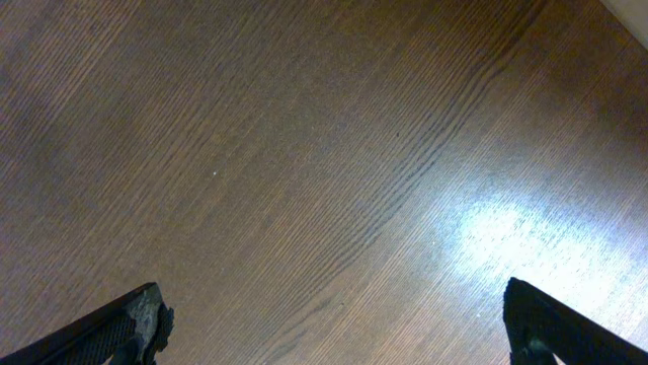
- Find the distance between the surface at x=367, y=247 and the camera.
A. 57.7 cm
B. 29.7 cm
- B.
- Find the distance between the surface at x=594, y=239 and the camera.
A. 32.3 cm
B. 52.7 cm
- A.
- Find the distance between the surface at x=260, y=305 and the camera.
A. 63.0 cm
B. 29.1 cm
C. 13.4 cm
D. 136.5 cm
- B.
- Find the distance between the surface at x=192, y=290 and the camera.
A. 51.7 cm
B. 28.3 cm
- B.
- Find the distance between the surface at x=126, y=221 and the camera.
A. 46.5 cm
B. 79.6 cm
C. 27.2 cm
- C.
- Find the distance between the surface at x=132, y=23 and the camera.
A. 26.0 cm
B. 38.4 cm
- A.
